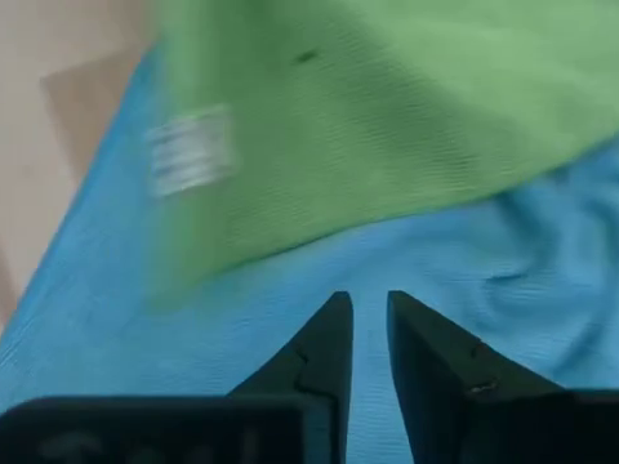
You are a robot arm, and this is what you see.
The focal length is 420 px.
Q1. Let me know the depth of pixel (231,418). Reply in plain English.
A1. Close to 3.5 centimeters.

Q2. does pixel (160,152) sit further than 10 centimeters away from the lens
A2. Yep.

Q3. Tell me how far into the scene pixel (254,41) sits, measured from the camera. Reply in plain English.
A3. Looks like 17.5 centimeters.

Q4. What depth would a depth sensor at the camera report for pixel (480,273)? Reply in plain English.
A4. Around 17.5 centimeters.

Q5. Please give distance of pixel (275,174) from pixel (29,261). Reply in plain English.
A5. The distance is about 10.0 centimeters.

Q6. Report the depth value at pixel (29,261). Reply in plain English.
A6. Approximately 16.4 centimeters.

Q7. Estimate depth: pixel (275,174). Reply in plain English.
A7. About 16.9 centimeters.

